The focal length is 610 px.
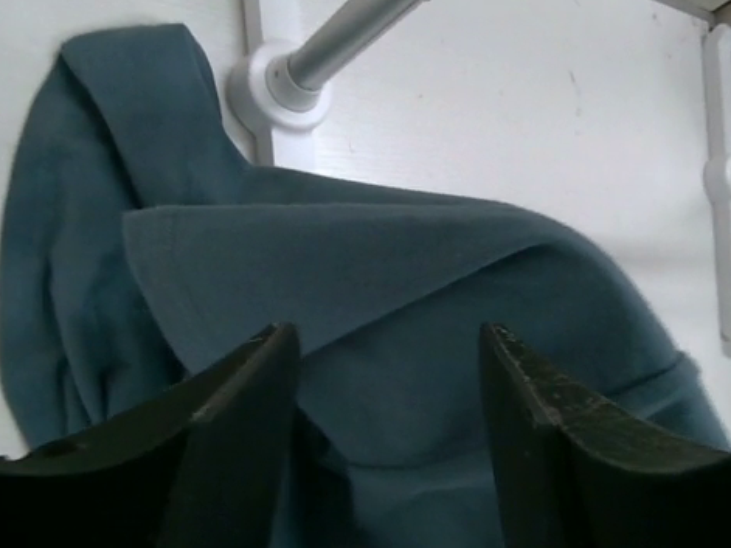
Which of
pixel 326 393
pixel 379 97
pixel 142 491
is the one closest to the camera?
pixel 142 491

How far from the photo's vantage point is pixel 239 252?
0.217 m

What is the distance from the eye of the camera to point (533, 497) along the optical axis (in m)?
0.093

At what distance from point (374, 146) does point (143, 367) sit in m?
0.213

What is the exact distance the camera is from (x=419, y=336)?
191 mm

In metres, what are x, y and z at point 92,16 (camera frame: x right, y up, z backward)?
(-0.151, 0.143, -0.343)

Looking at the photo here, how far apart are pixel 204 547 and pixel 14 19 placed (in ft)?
1.088

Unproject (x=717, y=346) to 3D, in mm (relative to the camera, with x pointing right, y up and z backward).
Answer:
(368, -76, -606)

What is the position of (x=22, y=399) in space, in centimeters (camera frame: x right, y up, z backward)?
(-16.4, -6.0, -30.1)

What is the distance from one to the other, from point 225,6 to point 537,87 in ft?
0.902

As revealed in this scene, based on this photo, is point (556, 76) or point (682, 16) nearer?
point (556, 76)

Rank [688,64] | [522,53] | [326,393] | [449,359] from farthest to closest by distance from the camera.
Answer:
[688,64]
[522,53]
[326,393]
[449,359]

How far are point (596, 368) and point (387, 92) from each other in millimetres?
321

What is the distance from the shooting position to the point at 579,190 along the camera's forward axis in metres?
0.530

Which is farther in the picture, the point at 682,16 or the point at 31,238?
the point at 682,16

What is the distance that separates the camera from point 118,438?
0.082 meters

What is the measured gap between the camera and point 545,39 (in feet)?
1.755

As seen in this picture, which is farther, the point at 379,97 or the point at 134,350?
the point at 379,97

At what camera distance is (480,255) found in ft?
0.535

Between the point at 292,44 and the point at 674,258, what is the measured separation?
1.423 feet

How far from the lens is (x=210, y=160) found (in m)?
0.347

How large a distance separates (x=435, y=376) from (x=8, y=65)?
0.913 ft

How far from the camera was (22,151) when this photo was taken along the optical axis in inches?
12.44
